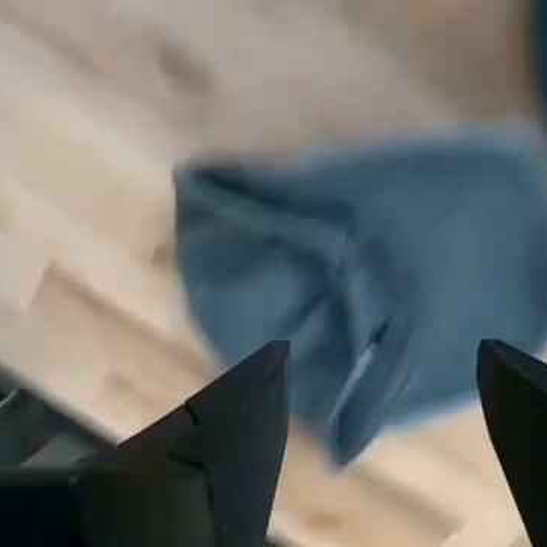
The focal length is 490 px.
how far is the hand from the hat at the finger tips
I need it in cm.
18
